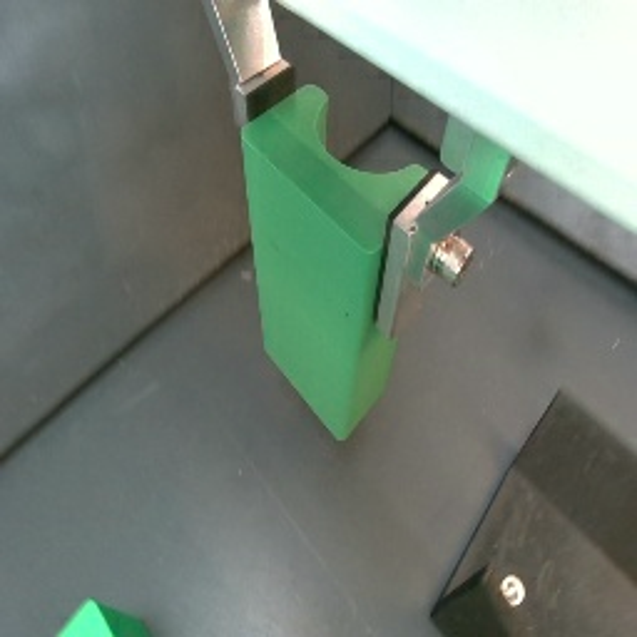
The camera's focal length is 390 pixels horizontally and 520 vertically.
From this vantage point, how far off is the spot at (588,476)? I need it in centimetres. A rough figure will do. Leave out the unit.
19
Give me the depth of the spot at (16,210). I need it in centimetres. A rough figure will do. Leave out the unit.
22
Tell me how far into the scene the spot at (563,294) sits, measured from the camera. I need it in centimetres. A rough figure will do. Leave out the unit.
27
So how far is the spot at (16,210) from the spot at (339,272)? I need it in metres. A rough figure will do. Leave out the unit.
0.21
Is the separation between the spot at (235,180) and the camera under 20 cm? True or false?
False
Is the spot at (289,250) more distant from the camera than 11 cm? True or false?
True
